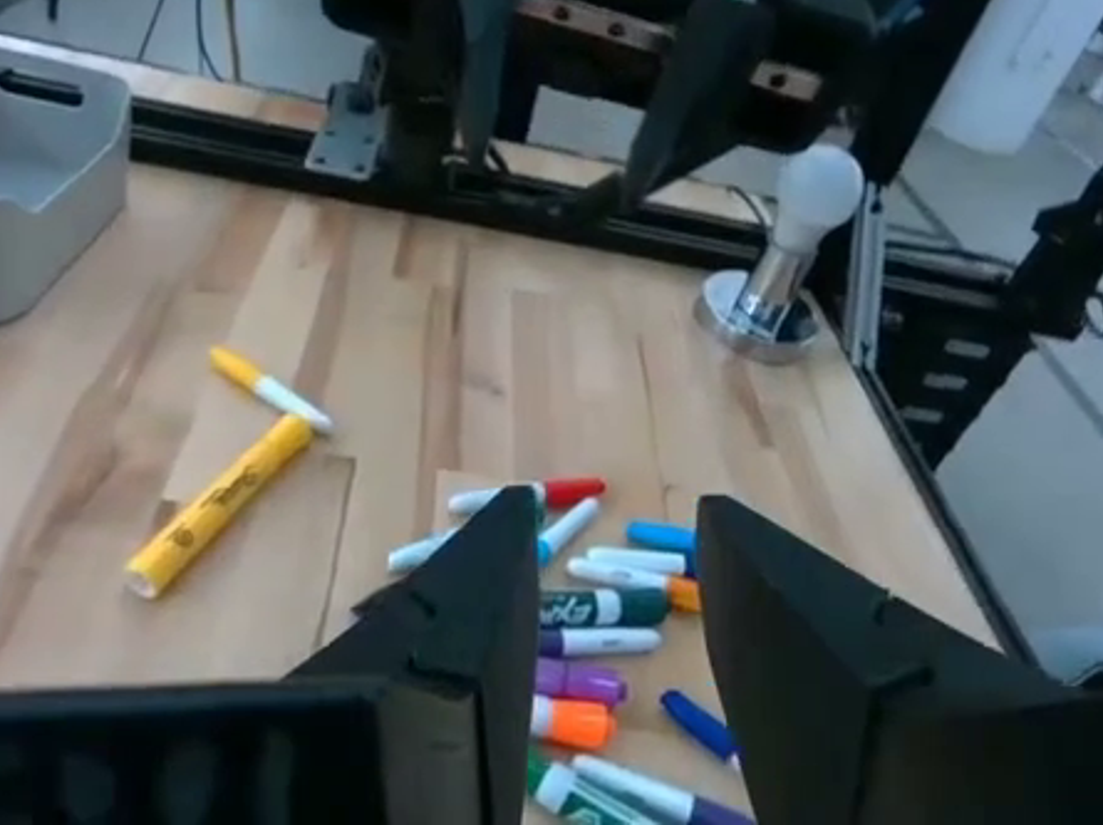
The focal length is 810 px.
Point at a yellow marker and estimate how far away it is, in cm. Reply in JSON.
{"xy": [164, 556], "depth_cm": 34.2}
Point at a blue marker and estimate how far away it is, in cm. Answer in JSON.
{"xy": [687, 714], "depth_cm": 35.4}
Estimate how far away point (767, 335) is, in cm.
60.6
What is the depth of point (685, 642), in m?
0.394
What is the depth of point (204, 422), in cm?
42.8
